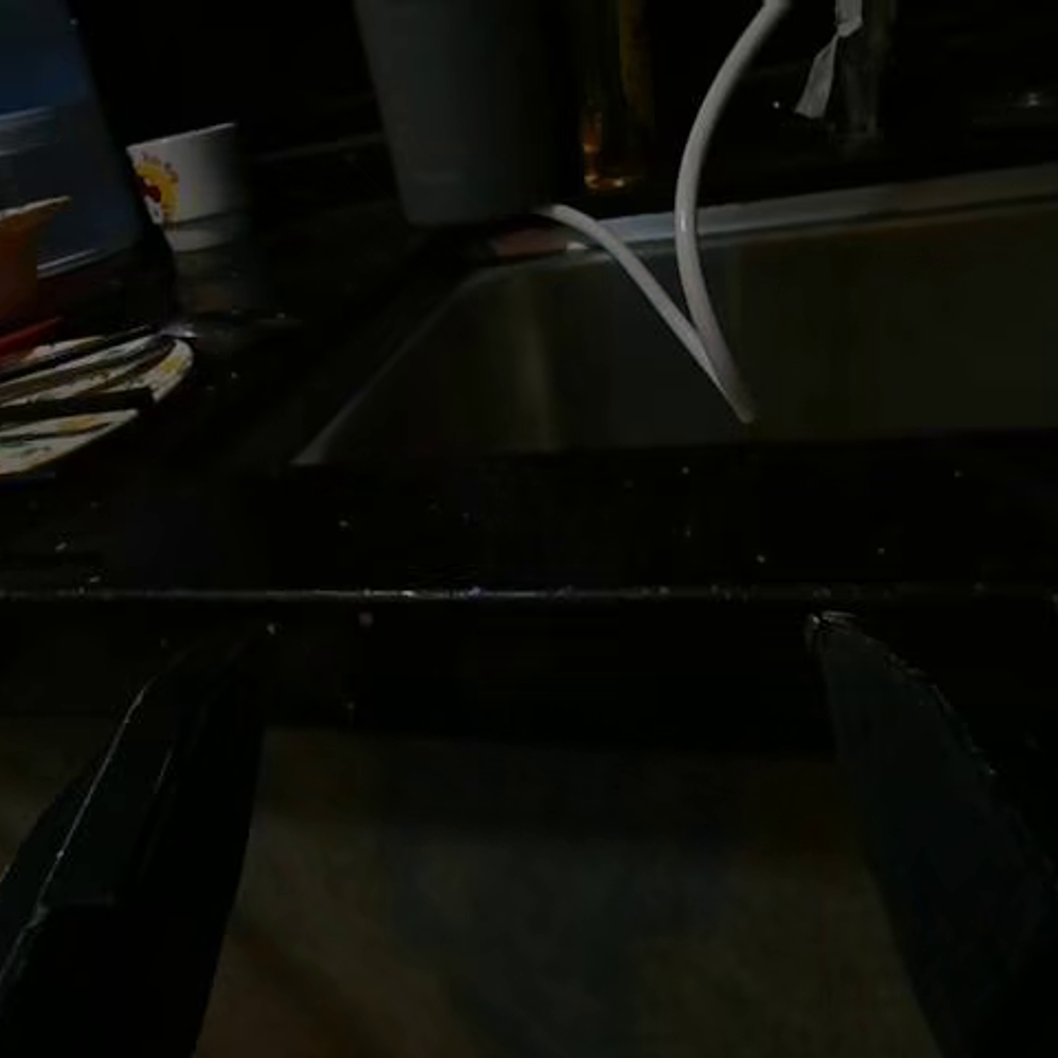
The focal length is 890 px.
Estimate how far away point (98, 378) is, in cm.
37.5
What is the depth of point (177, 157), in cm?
65.5
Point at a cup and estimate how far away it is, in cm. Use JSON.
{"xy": [192, 170], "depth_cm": 66.0}
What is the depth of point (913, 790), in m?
0.086
